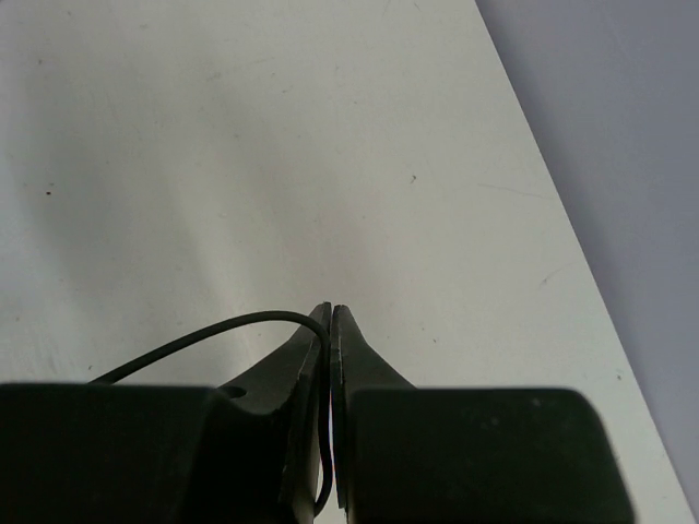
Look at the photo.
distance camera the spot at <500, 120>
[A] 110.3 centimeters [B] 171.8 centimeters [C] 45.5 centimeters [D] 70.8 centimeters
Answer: C
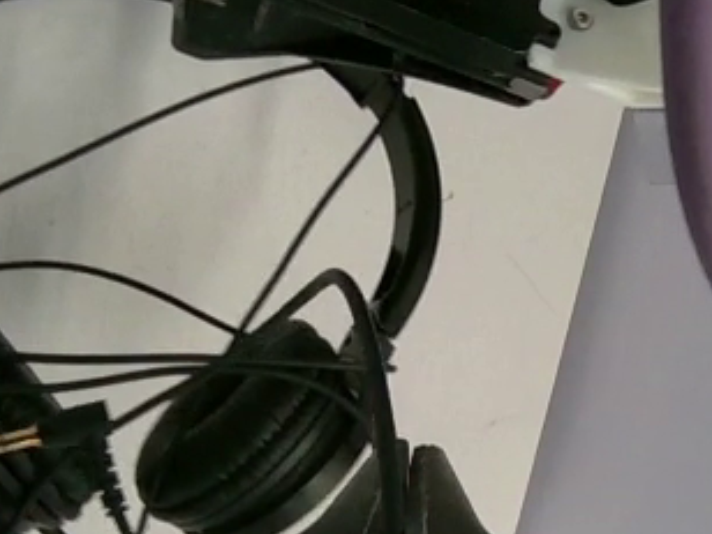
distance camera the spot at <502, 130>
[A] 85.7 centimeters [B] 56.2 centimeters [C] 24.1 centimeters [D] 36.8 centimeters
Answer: B
